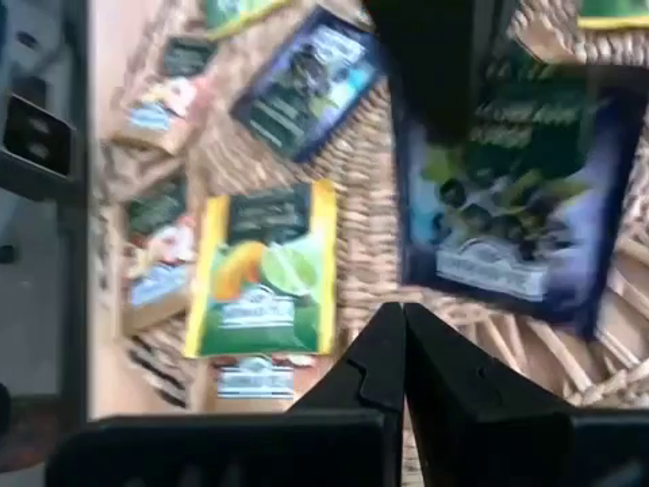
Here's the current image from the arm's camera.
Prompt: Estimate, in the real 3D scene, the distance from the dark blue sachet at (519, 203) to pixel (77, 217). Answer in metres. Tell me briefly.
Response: Around 0.245 metres.

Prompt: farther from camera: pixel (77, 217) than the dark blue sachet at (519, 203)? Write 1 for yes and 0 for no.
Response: 1

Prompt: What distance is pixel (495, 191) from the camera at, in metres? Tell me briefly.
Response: Maybe 0.119 metres.

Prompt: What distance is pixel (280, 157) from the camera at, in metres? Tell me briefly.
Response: Somewhere near 0.214 metres.

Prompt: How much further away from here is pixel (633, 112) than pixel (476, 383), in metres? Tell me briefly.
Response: Looks like 0.031 metres.

